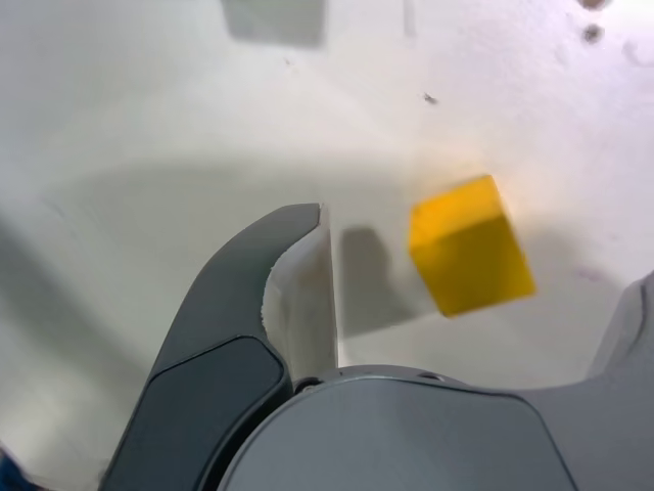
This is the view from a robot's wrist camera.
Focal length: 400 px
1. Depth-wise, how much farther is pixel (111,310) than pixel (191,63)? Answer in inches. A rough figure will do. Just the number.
4
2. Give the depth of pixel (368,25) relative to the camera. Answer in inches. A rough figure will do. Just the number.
6
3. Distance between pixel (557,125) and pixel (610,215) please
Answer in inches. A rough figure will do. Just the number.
2
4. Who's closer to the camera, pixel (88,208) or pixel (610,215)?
pixel (610,215)
